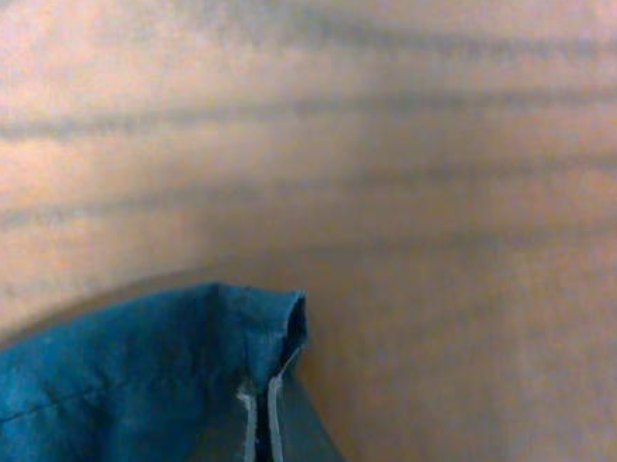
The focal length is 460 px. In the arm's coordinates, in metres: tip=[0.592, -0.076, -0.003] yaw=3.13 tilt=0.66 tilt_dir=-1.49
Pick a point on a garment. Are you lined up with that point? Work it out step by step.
Garment: at (145, 397)
Going straight down, the gripper lands at: (261, 397)
Offset right in the image ≈ -0.026 m
Offset up in the image ≈ 0.000 m
Image right, in the arm's axes = (cos(yaw), sin(yaw)) = (cos(3.13), sin(3.13)) = (-1.000, 0.012)
Image up, in the arm's axes = (-sin(yaw), cos(yaw)) = (-0.012, -1.000)
Move = offset right * image right + offset up * image up = -0.026 * (-1.000, 0.012) + 0.000 * (-0.012, -1.000) = (0.026, 0.000) m
Target = tip + move = (0.592, -0.076) + (0.026, 0.000) = (0.618, -0.076) m
Distance to move = sqrt(0.026^2 + 0.000^2) = 0.026 m
Lined up (within 0.02 m)? 0.026 >= 0.02, so no
